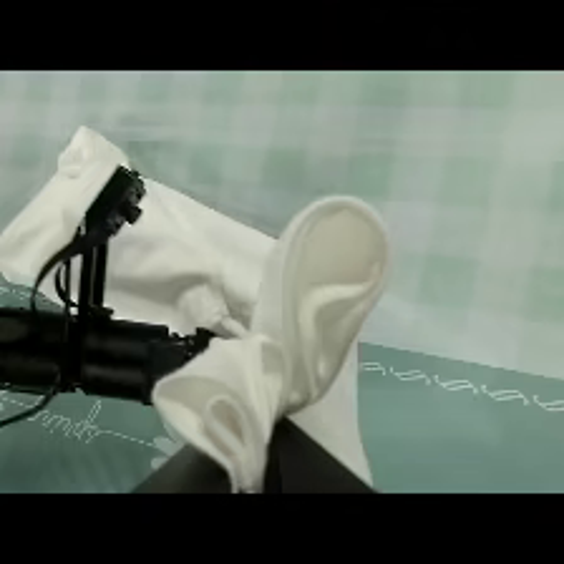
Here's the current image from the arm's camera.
the spot at x=489, y=159 depth value	451 mm
depth of the spot at x=331, y=99	511 mm
the spot at x=331, y=469 depth	143 mm
farther one between the spot at x=245, y=127 and the spot at x=439, y=421	The spot at x=245, y=127
the spot at x=33, y=469 distance from lens	595 mm
the spot at x=383, y=313 distance from the spot at x=489, y=159	144 mm
measured distance the spot at x=245, y=127 to the spot at x=331, y=99	83 mm
measured depth of the spot at x=383, y=313	471 mm
